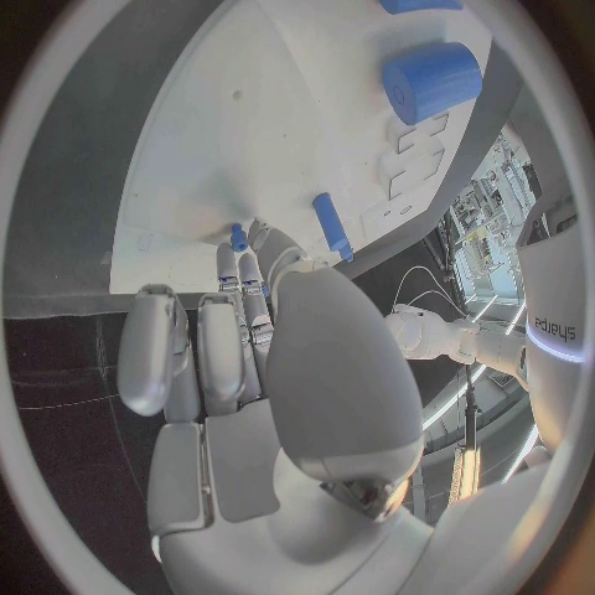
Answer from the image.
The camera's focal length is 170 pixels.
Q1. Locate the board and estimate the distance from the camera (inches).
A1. (223, 149), 3.1 inches

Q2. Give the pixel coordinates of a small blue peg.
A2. (238, 237)

